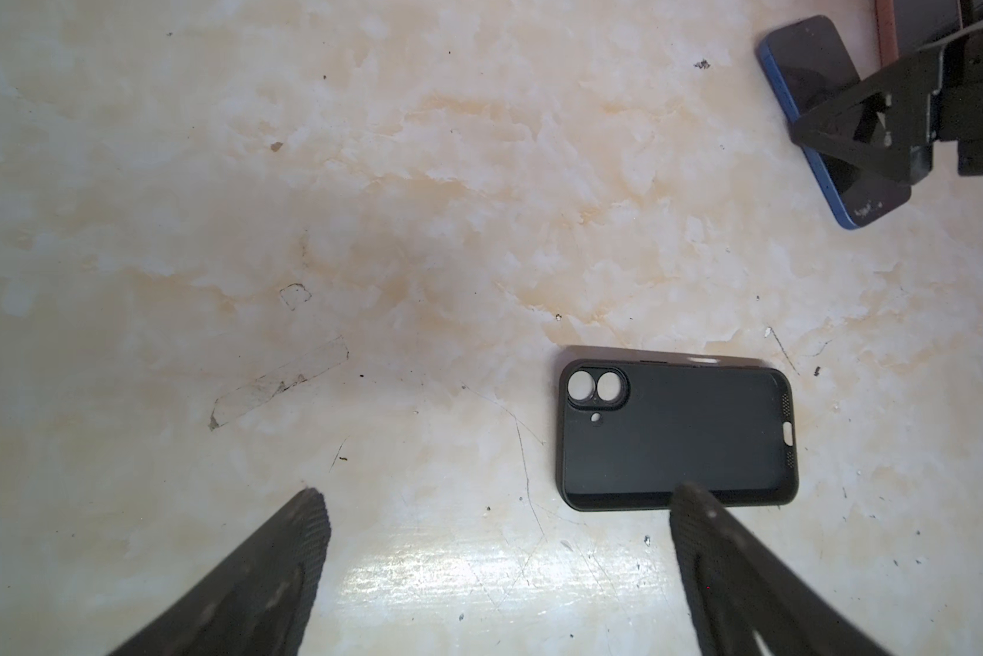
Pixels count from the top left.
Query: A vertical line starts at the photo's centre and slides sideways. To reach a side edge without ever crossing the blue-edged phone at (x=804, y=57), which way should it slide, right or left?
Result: left
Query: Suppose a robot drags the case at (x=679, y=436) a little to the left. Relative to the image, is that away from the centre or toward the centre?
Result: toward the centre
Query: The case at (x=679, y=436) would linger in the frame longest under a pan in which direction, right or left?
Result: right
